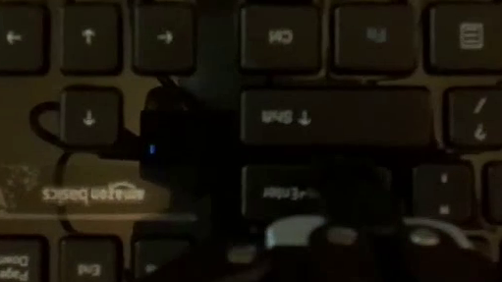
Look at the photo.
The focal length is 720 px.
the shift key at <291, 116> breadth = 1.4 cm
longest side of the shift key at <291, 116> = 4.8 cm
